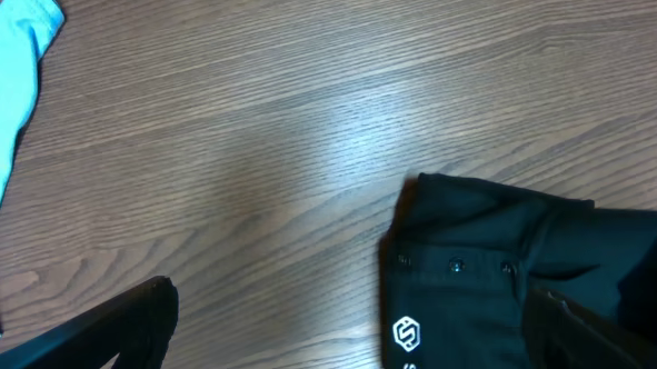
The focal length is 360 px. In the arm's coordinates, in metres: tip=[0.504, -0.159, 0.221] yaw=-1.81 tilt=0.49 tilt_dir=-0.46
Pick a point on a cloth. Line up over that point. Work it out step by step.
Cloth: at (29, 13)
Where the gripper would land: (322, 213)
Gap right in the image ≈ -0.230 m
Gap up in the image ≈ 0.158 m
Image right, in the arm's axes = (cos(yaw), sin(yaw)) = (cos(-1.81), sin(-1.81)) = (-0.237, -0.972)
Image up, in the arm's axes = (-sin(yaw), cos(yaw)) = (0.972, -0.237)
Move = gap right × image right + gap up × image up = -0.230 × (-0.237, -0.972) + 0.158 × (0.972, -0.237) = (0.208, 0.186) m
New position = tip + move = (0.504, -0.159) + (0.208, 0.186) = (0.712, 0.027) m
Distance to move = √(0.208² + 0.186²) = 0.279 m
Already lined up (within 0.02 m)? 0.279 ≥ 0.02, so no
